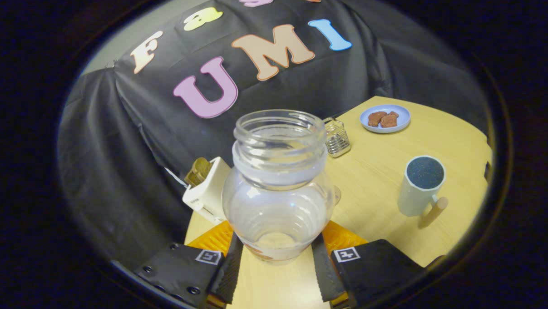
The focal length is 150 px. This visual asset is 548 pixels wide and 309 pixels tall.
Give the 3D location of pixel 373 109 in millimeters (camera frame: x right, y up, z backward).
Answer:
(412, 219, -495)

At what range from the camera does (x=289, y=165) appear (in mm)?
63

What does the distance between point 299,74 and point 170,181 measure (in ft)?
3.03

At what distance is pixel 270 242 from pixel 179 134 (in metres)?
0.77

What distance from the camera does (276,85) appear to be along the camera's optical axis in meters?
0.63

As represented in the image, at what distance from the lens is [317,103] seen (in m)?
0.69

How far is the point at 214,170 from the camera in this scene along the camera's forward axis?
0.39 metres

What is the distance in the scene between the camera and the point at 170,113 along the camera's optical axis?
595 mm

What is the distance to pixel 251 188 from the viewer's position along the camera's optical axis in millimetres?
76

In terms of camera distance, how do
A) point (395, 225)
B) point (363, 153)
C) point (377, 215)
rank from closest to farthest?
point (395, 225)
point (377, 215)
point (363, 153)

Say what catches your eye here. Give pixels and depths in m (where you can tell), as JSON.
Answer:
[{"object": "counter", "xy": [384, 179], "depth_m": 0.279}, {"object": "cup", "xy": [421, 184]}]

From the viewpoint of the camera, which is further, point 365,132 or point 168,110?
point 168,110

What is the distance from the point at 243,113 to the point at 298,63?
1.285 feet

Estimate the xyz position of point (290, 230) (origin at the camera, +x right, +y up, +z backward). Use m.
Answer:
(0.009, -0.049, -0.074)

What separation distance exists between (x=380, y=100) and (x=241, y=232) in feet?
2.82

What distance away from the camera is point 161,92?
53.5cm

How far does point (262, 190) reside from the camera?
0.07 meters

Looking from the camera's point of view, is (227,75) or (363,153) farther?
(227,75)
